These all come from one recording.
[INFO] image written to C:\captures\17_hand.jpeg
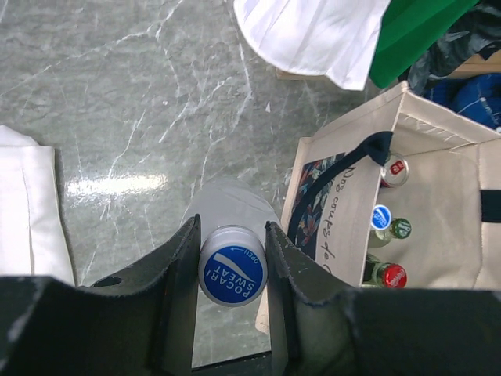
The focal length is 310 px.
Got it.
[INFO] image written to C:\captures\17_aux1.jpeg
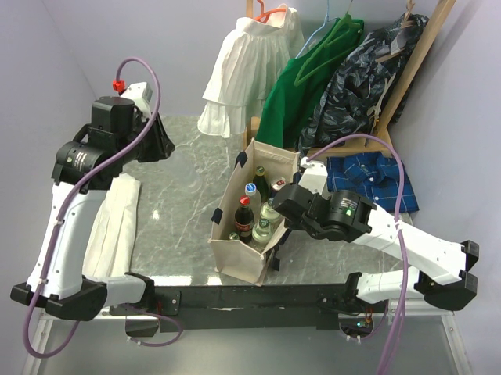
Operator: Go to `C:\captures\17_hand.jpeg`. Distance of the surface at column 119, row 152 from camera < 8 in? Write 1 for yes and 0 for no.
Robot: 0
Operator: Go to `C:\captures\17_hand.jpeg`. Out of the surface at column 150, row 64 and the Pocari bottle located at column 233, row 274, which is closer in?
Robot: The Pocari bottle located at column 233, row 274.
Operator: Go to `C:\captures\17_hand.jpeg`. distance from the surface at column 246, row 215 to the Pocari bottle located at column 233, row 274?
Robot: 1.9 in.
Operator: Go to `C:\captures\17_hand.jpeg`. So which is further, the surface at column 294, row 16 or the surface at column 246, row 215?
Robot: The surface at column 294, row 16.
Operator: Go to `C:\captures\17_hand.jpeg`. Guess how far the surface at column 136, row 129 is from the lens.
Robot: 19.3 in.
